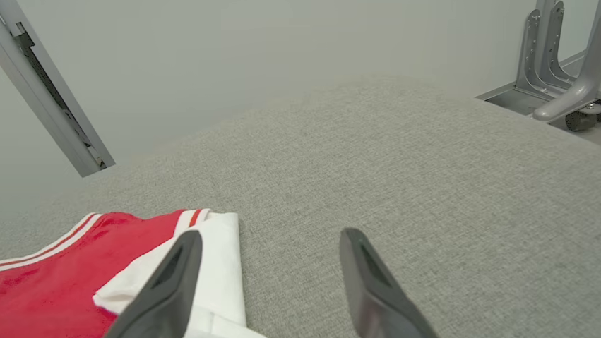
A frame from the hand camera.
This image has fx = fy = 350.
Comparing how far the spot at <433, 200> and the spot at <222, 81> are from the camera, the nearer is the spot at <433, 200>.
A straight line from the white sleeve seen at <210, 323> to the wheeled support seen at <576, 84> would be 91.2 centimetres long.
Of the wheeled support seen at <576, 84> and the white sleeve seen at <210, 323>, the one sitting further away is the wheeled support.
Relative to the camera, the spot at <20, 157> sits at a depth of 55.1 centimetres.
The camera sees the spot at <195, 32> at a depth of 59.7 centimetres.
Of the spot at <386, 116> and the spot at <515, 310>, the camera is closer to the spot at <515, 310>.
The spot at <570, 274> appears at a camera distance of 16.4 centimetres.
The 3D distance between the spot at <386, 116> and the spot at <433, 200> comes to 12.1 centimetres.
